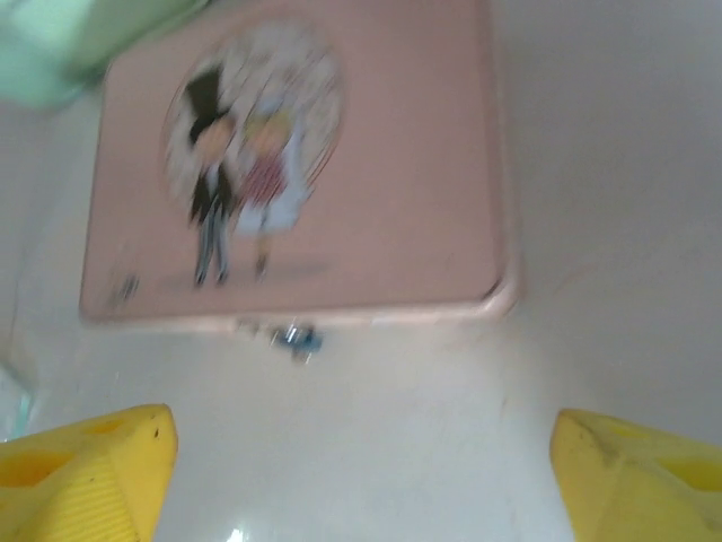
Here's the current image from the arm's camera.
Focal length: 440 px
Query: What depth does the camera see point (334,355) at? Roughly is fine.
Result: about 28 cm
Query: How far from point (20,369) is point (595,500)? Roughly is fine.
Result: about 50 cm
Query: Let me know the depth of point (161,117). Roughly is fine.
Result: about 26 cm
